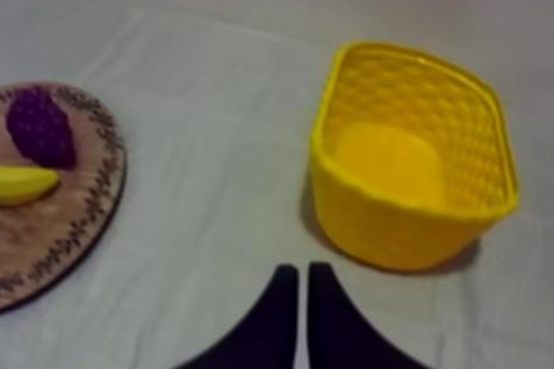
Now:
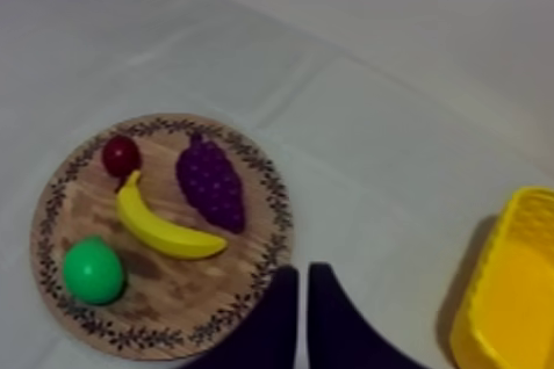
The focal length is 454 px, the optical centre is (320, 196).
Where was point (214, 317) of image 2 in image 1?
[52, 249]
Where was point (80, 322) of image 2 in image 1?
out of view
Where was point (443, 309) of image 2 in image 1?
[304, 195]
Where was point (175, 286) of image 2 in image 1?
[13, 232]
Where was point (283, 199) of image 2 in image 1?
[112, 127]
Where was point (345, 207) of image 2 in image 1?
[178, 124]
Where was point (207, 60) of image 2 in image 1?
[36, 43]
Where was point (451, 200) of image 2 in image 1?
[290, 100]
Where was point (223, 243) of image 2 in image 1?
[54, 175]
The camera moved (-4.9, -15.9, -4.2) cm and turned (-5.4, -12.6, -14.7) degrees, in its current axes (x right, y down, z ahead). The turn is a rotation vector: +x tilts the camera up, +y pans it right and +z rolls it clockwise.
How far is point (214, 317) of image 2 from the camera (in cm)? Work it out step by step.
Same point in image 1: (52, 249)
Lens distortion: too large to triangulate
Depth by eye ≈ 42.8 cm
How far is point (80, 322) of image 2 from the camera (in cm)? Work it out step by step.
Same point in image 1: out of view, so can't triangulate
Depth by eye ≈ 40.0 cm
